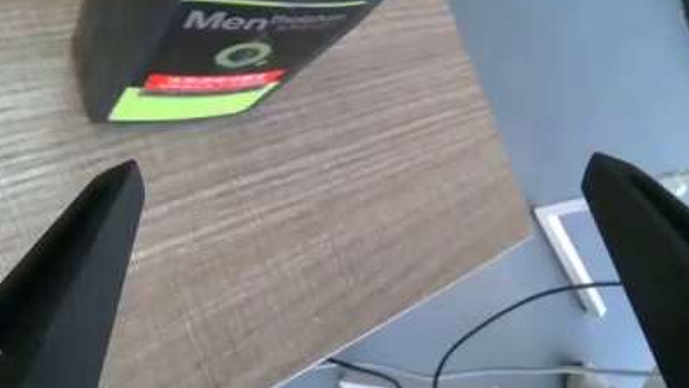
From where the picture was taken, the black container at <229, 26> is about fourteen centimetres away.
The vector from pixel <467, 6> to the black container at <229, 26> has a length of one hundred eighty-seven centimetres.
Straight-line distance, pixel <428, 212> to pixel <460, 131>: five centimetres.
